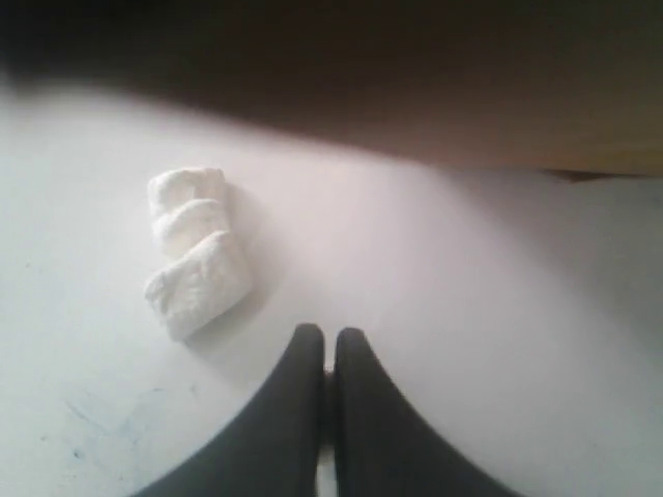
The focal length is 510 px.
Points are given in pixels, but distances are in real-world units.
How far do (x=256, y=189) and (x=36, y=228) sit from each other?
0.216 ft

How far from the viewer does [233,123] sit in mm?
178

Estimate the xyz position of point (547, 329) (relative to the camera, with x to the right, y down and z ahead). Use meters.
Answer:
(0.060, 0.029, 0.141)

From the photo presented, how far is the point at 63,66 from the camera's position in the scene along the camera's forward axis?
7.50 inches

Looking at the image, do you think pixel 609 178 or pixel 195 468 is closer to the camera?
pixel 195 468

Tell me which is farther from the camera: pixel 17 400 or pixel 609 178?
pixel 609 178

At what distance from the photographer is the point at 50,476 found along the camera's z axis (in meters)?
0.123

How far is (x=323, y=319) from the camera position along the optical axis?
0.462ft

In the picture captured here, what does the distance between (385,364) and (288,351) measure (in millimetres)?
43

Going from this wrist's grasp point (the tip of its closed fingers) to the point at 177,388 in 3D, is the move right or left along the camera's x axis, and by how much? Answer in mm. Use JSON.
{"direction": "left", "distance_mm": 39}

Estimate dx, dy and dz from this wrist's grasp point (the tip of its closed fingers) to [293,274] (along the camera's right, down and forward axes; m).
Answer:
(-0.010, -0.018, 0.027)

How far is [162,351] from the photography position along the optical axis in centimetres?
13.7

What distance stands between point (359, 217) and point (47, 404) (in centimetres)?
9.8

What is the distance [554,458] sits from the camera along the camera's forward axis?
0.125 meters

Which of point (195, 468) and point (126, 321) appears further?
point (126, 321)

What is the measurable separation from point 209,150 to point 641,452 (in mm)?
149

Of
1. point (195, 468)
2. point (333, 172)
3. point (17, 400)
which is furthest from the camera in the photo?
point (333, 172)

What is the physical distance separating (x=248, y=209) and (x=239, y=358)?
0.152 ft

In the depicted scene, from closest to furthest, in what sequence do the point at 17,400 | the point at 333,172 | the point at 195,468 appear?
the point at 195,468, the point at 17,400, the point at 333,172

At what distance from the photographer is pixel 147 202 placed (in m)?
0.160

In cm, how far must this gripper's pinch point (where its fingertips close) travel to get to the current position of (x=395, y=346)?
2.5

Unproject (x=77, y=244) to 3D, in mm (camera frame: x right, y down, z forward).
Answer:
(-74, 6, 151)

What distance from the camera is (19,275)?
0.481 feet

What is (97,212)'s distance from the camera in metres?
0.157

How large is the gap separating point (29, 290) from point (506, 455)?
0.134m

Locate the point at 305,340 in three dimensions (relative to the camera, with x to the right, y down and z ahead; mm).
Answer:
(-5, 24, 105)

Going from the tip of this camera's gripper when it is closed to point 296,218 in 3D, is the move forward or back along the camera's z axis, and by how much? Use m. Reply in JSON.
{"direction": "forward", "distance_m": 0.036}
